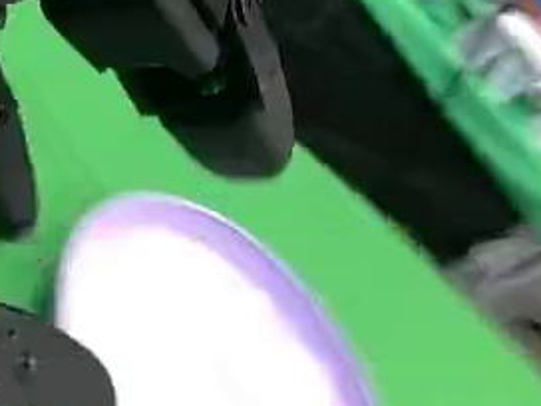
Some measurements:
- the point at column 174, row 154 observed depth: 0.464 m
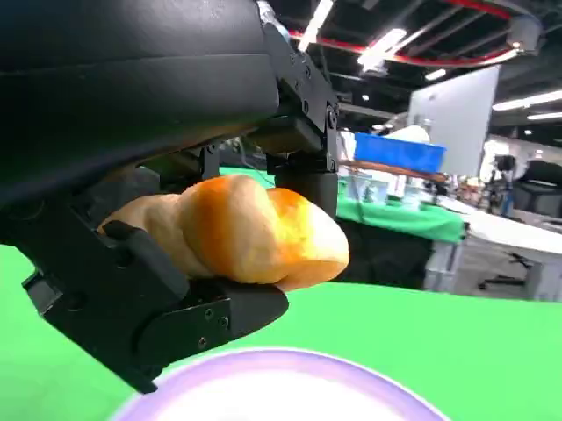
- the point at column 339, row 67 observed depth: 5.879 m
